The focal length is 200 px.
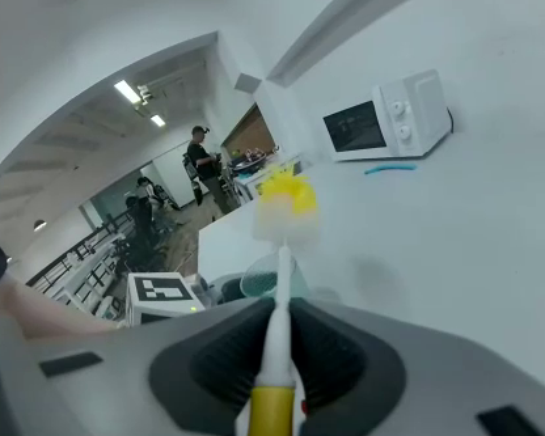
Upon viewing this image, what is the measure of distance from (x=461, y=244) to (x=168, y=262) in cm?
321.9

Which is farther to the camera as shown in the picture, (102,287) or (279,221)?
(102,287)

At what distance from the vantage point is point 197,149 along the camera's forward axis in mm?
2891

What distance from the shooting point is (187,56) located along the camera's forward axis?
269.8 cm

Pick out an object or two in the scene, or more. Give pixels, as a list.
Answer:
- bottle brush [271, 392]

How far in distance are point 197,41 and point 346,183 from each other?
1.981 metres

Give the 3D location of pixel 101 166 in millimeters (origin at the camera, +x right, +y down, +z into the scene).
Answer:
(-4693, -1295, 4346)

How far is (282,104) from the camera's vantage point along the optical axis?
1650mm

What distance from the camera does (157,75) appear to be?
8.975 ft

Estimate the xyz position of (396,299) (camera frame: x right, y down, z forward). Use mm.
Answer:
(161, 110, 227)

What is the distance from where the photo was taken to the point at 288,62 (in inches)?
50.57

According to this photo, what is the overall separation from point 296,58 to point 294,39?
0.295 metres

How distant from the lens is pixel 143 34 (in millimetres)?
1157

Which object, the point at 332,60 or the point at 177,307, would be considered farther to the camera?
the point at 332,60

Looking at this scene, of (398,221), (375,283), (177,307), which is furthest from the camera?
(398,221)

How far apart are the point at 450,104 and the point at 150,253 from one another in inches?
128.34

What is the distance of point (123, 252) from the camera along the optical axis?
2386 mm

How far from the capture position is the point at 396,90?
1.416 feet
